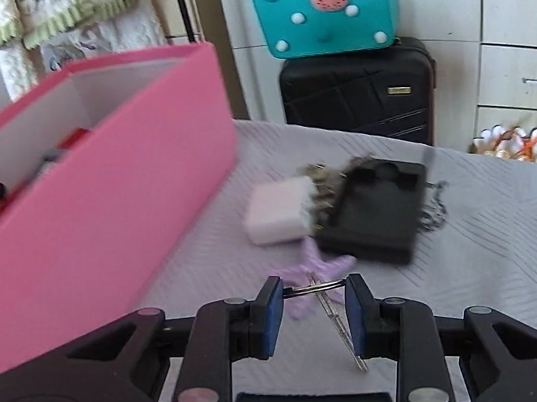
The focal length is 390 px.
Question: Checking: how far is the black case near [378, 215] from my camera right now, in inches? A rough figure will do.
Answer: 10 inches

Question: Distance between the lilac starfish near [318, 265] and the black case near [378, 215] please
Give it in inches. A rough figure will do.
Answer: 2 inches

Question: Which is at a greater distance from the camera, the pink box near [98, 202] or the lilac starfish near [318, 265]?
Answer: the lilac starfish

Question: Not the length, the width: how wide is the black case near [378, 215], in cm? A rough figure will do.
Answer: 6 centimetres

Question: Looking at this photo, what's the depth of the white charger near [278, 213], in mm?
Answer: 257 millimetres

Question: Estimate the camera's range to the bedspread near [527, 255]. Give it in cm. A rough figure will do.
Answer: 23 centimetres

